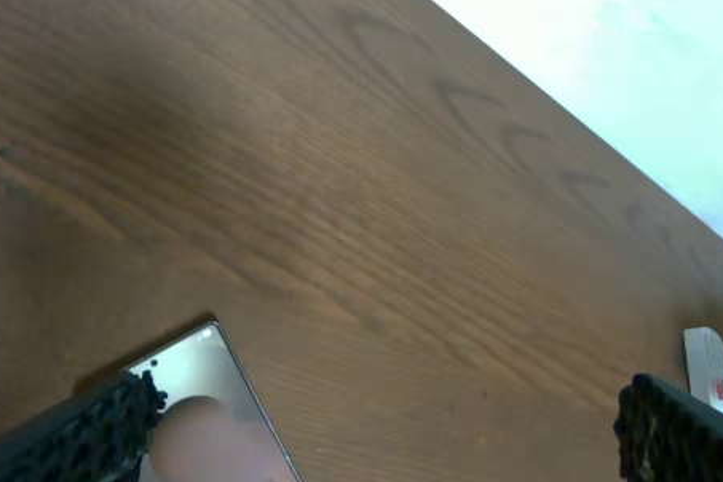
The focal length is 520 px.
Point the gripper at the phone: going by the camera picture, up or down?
Down.
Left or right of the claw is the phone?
Left.
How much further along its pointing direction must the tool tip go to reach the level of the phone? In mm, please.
113mm.
